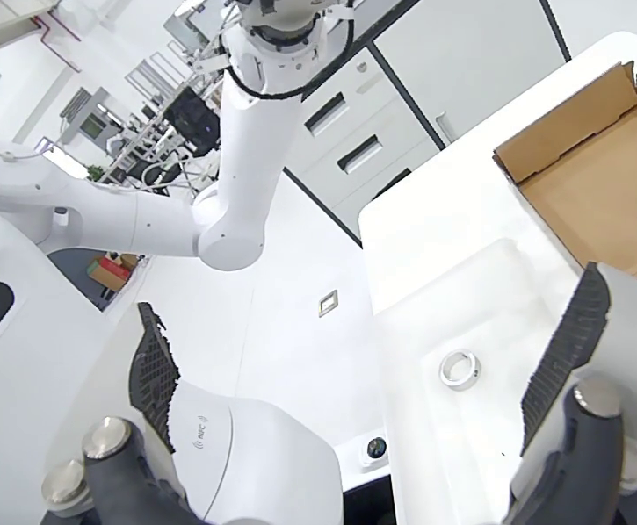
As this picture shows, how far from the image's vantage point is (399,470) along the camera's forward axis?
436 mm

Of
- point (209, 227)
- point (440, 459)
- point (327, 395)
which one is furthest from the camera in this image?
point (327, 395)

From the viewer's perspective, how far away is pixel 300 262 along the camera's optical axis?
2.85 m

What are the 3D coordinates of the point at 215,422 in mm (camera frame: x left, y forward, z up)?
(121, 494, -184)

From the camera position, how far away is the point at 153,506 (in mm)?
64

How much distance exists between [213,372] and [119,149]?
408.7 cm

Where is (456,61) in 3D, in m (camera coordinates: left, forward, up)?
(-0.317, 0.974, 0.480)

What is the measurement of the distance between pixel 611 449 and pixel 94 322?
18.65 inches

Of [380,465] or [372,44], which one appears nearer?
[380,465]

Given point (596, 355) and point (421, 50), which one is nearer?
point (596, 355)

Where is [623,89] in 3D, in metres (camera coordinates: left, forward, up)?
(-0.420, 0.533, 0.244)

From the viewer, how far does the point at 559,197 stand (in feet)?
1.78

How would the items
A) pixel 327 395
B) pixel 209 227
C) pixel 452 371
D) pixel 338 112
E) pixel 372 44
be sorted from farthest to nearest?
pixel 327 395 > pixel 338 112 > pixel 372 44 > pixel 209 227 > pixel 452 371

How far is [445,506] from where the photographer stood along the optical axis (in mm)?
401

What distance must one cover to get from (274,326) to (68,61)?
557.8cm

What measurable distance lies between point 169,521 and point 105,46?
7.40 m

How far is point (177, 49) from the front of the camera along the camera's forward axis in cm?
585.0

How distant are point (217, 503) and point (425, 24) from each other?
0.97m

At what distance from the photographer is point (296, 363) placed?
2168mm

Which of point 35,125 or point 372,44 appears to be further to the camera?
point 35,125

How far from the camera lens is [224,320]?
124.01 inches

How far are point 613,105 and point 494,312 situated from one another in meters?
0.35

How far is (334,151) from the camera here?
1139 mm
